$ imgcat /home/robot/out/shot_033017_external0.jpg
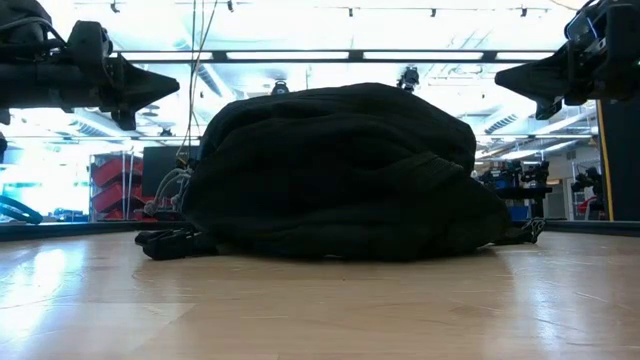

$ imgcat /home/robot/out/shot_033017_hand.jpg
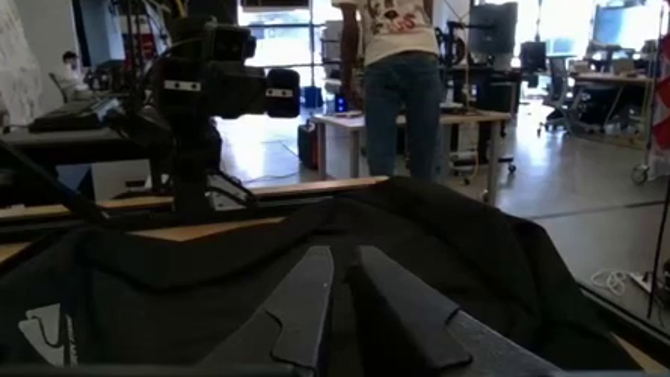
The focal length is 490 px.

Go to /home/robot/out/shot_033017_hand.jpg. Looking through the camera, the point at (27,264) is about 305 mm away.
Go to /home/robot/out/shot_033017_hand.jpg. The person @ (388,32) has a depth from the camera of 2587 mm.
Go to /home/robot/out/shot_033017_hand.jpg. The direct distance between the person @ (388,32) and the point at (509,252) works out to 2367 mm.
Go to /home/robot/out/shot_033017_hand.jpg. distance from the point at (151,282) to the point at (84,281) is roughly 52 mm
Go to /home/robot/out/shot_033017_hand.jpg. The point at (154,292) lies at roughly 378 mm from the camera.
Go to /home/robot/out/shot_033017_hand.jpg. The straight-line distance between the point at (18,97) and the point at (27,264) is 2709 mm.
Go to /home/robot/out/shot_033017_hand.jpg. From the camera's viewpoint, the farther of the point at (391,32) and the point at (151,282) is the point at (391,32).
